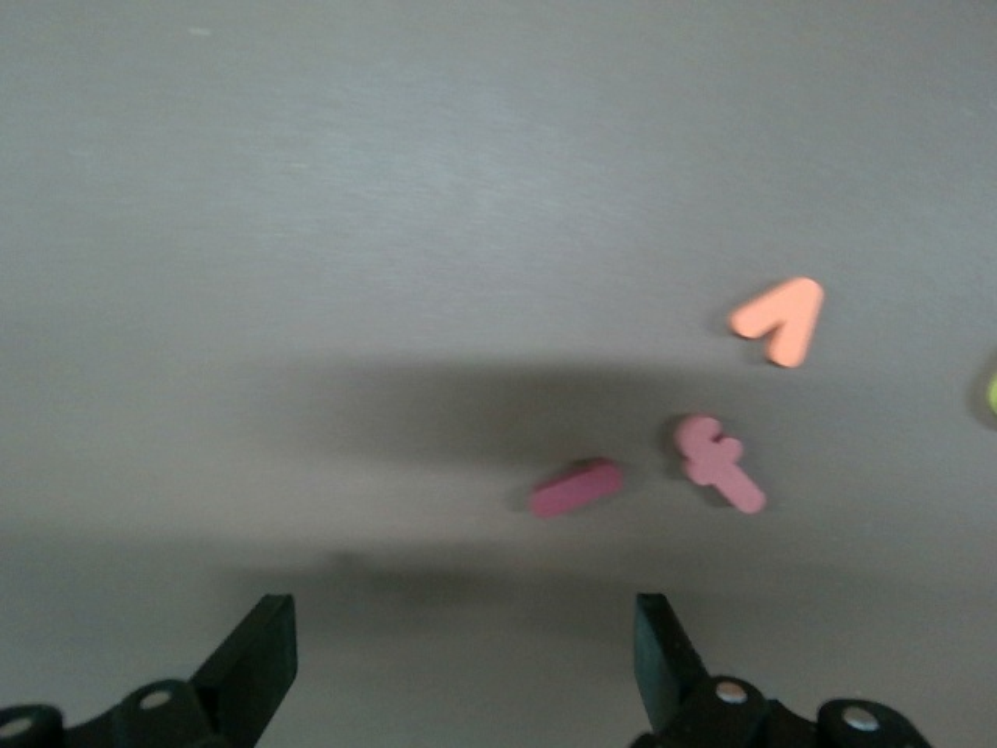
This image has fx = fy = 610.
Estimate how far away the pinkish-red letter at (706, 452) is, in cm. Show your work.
True size ≈ 3.6 cm
Edge pixels: (677, 423), (761, 507)
Size in pixels = √((761 - 677)² + (507 - 423)²) = 119 px
Distance = focal length · true size / size in pixels = 610 · 3.6 / 119 = 18.5 cm
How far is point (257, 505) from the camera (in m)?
0.190
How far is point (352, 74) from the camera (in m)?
0.170
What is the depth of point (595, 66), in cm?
16.9
